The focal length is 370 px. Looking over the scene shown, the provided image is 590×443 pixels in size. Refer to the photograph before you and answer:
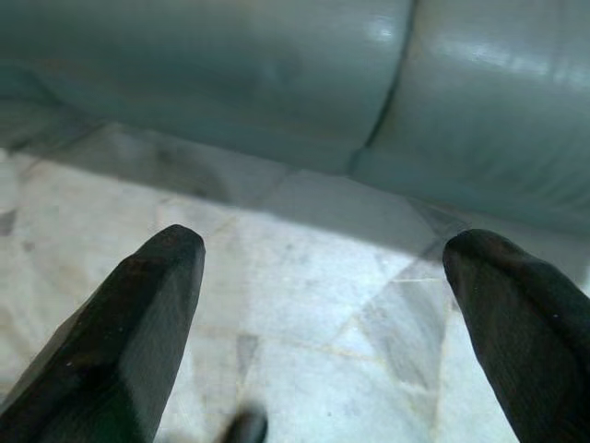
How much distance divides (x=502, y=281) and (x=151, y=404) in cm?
7.3

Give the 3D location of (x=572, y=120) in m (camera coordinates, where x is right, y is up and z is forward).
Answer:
(0.270, 0.095, 0.364)

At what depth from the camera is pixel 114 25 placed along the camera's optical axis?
379mm

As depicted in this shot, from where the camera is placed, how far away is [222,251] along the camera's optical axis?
72.0cm

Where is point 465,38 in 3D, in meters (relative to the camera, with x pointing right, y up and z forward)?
(0.160, 0.169, 0.352)

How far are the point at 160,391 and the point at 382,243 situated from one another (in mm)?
709

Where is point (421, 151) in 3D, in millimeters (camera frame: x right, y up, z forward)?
(142, 74, 421)

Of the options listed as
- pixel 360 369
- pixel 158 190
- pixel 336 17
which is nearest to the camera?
pixel 336 17

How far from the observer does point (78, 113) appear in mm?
851

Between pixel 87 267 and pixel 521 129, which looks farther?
pixel 87 267

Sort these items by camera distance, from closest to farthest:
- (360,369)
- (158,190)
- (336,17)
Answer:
(336,17), (360,369), (158,190)

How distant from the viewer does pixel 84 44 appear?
0.401m

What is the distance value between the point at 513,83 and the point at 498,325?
0.355m

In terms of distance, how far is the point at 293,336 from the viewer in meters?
0.684

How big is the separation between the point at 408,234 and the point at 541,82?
1.447ft

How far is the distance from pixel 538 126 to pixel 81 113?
2.918 feet

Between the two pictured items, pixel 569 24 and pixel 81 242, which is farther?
pixel 81 242

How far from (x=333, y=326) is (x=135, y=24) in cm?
56.0

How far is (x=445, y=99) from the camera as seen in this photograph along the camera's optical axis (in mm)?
366

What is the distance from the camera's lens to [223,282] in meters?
0.700

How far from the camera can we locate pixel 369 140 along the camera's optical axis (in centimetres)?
43.5

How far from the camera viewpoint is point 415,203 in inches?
31.04

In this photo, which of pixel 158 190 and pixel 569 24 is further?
pixel 158 190
